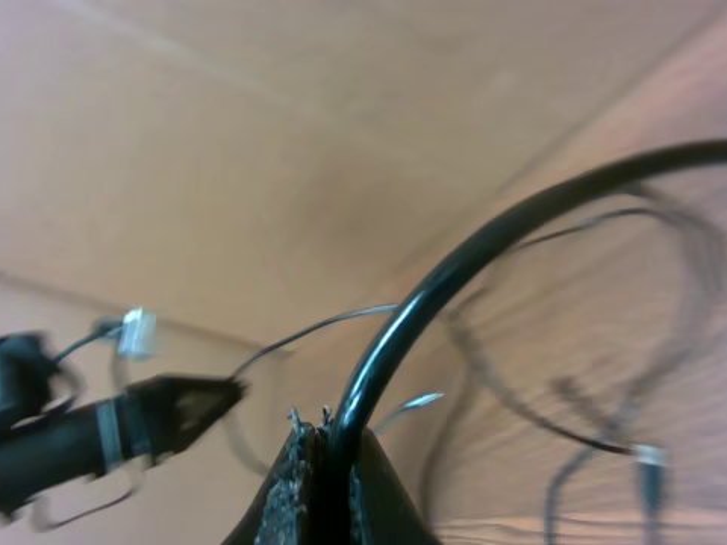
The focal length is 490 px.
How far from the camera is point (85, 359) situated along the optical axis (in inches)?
39.26

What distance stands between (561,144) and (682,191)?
16.6 centimetres

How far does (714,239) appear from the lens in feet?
1.248

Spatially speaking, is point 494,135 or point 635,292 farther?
point 494,135

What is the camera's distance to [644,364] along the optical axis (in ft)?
1.322

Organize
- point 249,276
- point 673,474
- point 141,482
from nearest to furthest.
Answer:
1. point 673,474
2. point 249,276
3. point 141,482

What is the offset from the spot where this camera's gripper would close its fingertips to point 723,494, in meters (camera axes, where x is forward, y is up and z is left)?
(0.237, -0.112, -0.241)

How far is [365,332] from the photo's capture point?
851mm

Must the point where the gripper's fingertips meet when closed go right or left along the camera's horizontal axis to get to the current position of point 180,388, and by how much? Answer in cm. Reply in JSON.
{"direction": "left", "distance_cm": 15.8}

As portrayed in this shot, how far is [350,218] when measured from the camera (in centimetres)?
70.1

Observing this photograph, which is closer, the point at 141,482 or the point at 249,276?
the point at 249,276

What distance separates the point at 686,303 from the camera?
386 mm

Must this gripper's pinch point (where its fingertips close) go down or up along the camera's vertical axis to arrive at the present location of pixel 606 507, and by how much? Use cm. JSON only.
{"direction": "down", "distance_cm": 15.3}

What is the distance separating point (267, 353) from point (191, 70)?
2.605 ft

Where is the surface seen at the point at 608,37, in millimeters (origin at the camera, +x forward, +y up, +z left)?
(453, 215, -223)

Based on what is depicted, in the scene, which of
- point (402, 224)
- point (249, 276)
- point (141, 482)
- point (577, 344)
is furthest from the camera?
point (141, 482)

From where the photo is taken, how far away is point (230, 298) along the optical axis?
3.063 ft

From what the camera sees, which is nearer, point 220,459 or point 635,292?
point 635,292

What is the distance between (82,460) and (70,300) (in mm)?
749

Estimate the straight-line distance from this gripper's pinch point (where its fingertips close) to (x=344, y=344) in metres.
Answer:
0.827

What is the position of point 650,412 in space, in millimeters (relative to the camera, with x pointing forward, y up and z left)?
(388, -109, -222)

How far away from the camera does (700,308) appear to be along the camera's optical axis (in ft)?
1.233

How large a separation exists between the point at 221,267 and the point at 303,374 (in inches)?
13.62

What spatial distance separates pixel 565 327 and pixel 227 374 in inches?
32.97

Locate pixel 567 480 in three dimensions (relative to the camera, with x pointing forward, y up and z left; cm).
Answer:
(43.5, -18.2, -17.8)

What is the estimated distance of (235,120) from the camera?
1.824 ft

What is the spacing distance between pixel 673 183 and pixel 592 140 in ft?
0.373
